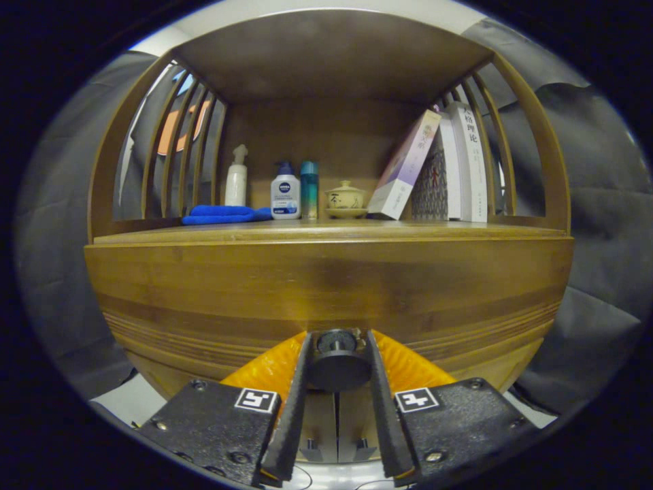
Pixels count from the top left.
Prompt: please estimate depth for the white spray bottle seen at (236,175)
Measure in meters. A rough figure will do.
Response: 0.43

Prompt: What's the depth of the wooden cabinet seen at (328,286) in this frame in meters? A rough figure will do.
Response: 0.13

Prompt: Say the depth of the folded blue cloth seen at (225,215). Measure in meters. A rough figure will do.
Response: 0.34

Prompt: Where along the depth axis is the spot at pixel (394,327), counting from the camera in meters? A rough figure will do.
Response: 0.14

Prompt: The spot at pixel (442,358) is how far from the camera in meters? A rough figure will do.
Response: 0.14

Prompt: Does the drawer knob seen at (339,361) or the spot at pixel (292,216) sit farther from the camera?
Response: spot at pixel (292,216)

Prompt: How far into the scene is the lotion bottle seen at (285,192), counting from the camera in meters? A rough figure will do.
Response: 0.43

